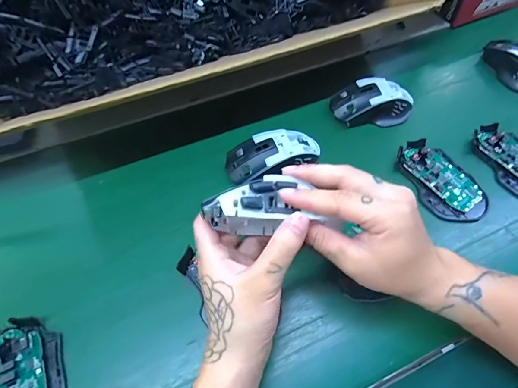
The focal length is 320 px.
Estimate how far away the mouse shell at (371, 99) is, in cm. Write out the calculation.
Edge pixels: (329, 103), (413, 103)
Actual size ≈ 11.5 cm
Apparent size = 413 - 329 = 84 px
Distance from the camera = focal length * actual size / apparent size = 320 * 11.5 / 84 = 43.8 cm
